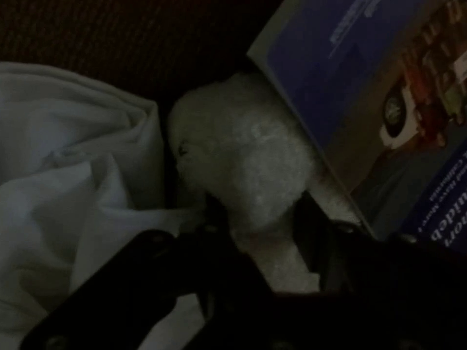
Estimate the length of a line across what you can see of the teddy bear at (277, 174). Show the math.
Physical span ≈ 4.4 cm
Edge pixels: (226, 210), (313, 149)
Apparent span = sqrt((313 - 226)^2 + (210 - 149)^2) = 106 px
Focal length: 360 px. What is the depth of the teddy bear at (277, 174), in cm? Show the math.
Distance = focal length * physical span / apparent span = 360 * 4.4 / 106 = 14.9 cm
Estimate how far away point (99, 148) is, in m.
0.16
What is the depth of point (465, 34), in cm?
18.1
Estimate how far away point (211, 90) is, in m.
0.15
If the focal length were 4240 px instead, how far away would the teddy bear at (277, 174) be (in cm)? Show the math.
Distance = focal length * physical span / apparent span = 4240 * 4.4 / 106 = 176.0 cm
